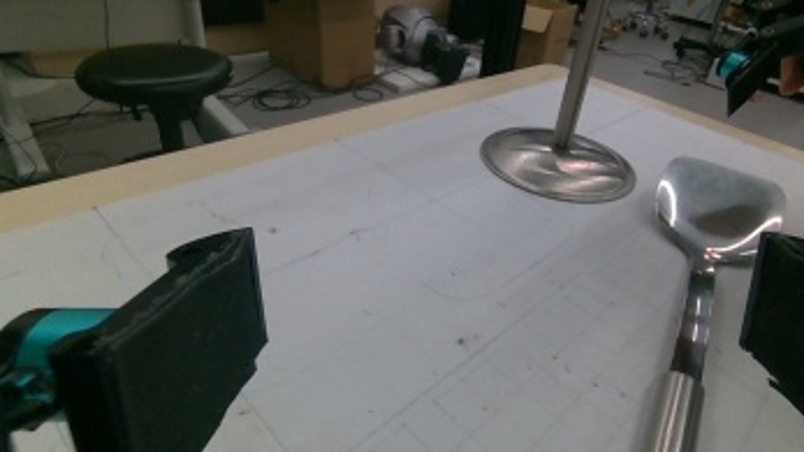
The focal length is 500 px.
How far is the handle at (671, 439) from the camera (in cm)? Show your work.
Physical span ≈ 1.8 cm
Opposite edges: (653, 435), (693, 446)
Span in the image = sqrt((693 - 653)^2 + (446 - 435)^2) = 41 px
Depth = focal length * physical span / span in the image = 500 * 1.8 / 41 = 22.0 cm
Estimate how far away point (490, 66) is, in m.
2.01
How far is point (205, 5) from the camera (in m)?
2.30
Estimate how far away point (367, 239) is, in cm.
35.0
